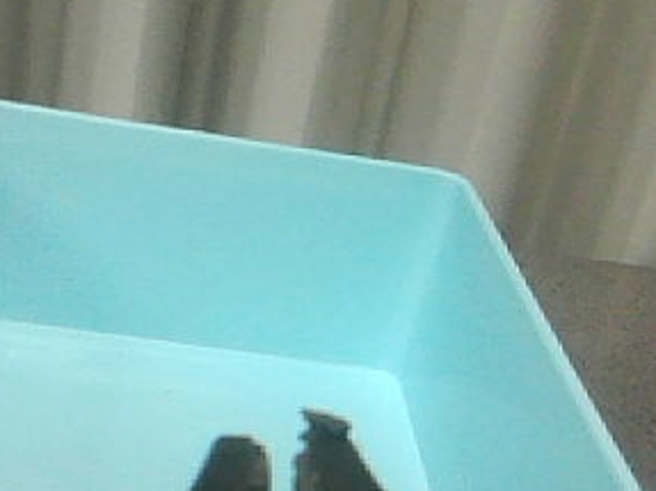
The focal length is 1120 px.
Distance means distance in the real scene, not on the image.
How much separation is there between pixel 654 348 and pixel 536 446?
0.287 meters

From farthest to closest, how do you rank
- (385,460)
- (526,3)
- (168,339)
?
(526,3), (168,339), (385,460)

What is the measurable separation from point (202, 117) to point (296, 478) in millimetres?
577

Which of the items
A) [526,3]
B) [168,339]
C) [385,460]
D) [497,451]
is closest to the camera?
[497,451]

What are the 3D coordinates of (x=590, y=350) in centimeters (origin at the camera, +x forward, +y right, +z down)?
(59.4, 13.7, 5.5)

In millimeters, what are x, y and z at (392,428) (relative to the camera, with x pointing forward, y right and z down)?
(476, 27, 77)

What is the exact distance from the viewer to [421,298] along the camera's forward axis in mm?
498

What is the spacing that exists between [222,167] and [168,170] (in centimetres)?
2.3

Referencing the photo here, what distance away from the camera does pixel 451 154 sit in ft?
2.249

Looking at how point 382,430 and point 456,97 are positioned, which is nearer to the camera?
point 382,430

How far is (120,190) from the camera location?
0.471 metres

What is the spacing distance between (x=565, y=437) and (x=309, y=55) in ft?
1.186

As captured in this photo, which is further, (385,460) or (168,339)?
(168,339)

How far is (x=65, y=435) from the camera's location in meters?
0.422

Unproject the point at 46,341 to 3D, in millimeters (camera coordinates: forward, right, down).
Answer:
(479, -121, 41)

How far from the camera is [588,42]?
2.179 feet

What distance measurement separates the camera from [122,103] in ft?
2.099

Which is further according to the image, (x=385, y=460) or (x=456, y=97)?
(x=456, y=97)

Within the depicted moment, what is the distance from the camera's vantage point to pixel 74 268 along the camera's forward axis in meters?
0.482

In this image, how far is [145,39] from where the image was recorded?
625 millimetres

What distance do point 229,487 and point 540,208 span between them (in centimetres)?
62.7

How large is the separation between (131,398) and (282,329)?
82 millimetres

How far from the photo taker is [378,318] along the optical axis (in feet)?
1.668
